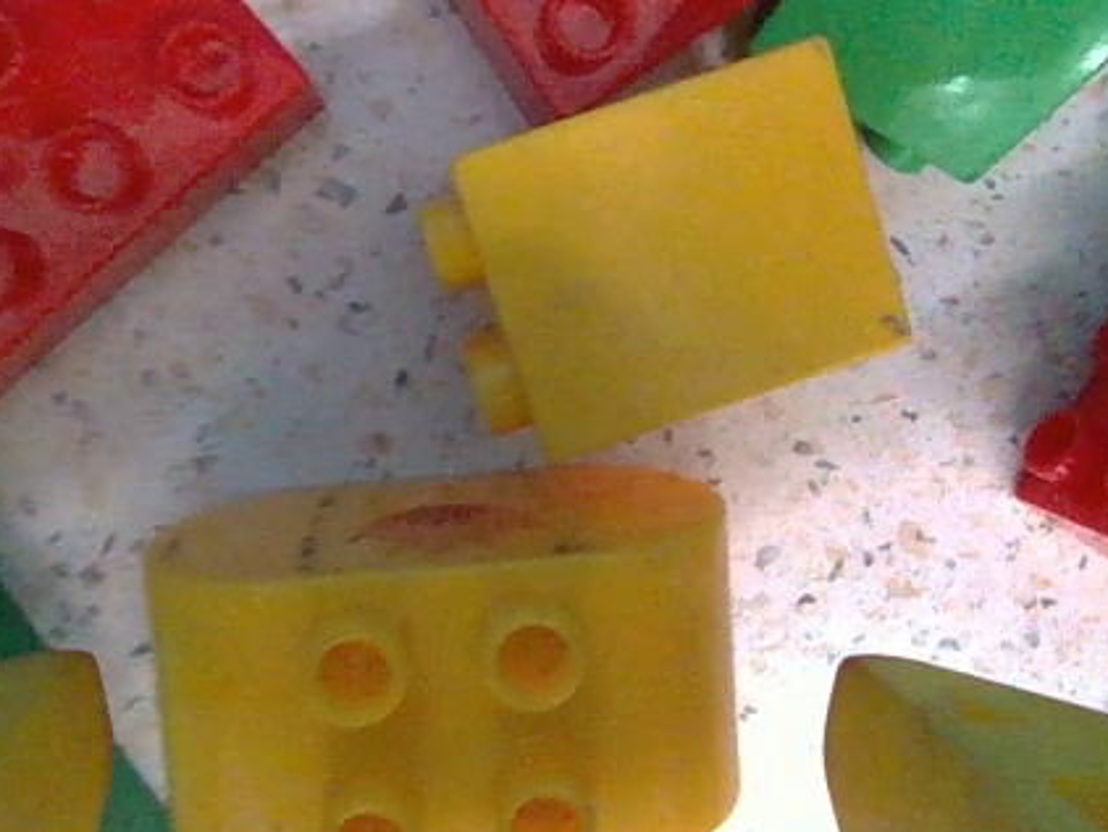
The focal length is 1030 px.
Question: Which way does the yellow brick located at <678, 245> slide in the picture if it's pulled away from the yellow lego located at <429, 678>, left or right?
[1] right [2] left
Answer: 1

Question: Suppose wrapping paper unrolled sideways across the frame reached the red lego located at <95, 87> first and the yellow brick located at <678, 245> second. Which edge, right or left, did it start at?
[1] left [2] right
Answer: 1

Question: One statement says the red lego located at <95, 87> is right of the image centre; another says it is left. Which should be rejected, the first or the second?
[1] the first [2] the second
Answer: 1

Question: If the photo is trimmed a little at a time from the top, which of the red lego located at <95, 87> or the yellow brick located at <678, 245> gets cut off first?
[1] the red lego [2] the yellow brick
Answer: 1

